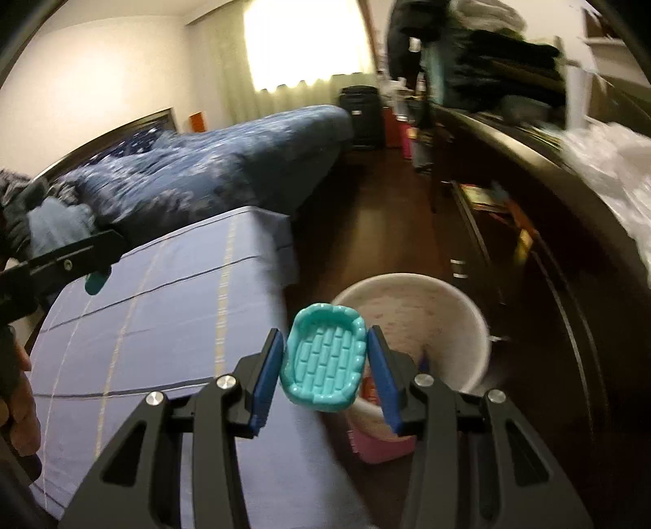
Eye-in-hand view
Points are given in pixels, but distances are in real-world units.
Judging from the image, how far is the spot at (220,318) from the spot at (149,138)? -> 258.2 cm
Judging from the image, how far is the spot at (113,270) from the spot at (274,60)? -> 321.9 cm
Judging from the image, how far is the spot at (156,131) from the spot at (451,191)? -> 267.3 cm
